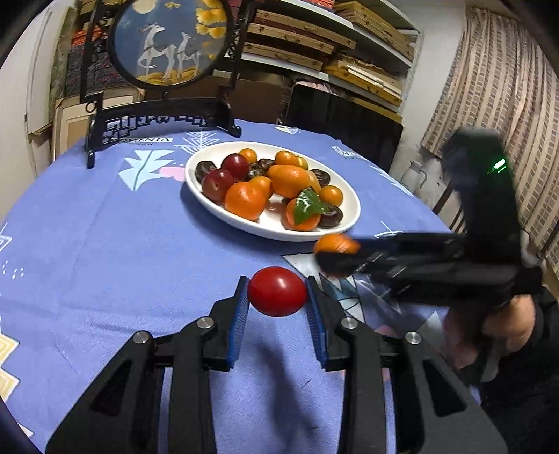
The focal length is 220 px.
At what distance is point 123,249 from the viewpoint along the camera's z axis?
177 millimetres

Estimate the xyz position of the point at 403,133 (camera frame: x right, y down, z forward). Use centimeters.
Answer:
(108.1, -81.9, 146.9)

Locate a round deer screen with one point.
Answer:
[168, 42]

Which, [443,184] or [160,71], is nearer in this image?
[160,71]

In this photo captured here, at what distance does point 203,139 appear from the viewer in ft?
1.533

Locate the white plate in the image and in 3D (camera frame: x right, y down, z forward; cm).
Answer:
[347, 211], at (10.2, -2.7, 30.0)

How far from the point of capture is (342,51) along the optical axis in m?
1.178

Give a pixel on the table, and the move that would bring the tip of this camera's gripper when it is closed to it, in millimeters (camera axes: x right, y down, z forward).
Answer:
(105, 244), offset (-179, -19, 41)

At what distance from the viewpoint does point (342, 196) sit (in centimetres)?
30.4

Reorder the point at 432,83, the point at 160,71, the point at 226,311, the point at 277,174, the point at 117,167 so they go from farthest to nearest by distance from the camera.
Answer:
the point at 432,83 > the point at 160,71 > the point at 117,167 > the point at 277,174 > the point at 226,311

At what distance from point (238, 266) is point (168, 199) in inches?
5.49

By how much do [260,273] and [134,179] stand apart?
27.8 cm

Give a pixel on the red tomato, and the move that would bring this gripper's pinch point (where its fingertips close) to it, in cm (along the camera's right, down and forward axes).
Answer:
(276,291), offset (0.0, -0.4, -2.6)

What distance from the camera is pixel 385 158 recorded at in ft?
5.034

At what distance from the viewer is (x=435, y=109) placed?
43.06 inches

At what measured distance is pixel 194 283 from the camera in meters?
0.175

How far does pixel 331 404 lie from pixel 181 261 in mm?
179

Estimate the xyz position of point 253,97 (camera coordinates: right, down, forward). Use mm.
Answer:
(-141, -793, 1105)

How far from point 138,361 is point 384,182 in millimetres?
596

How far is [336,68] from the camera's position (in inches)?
42.29

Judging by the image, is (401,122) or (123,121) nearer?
(123,121)
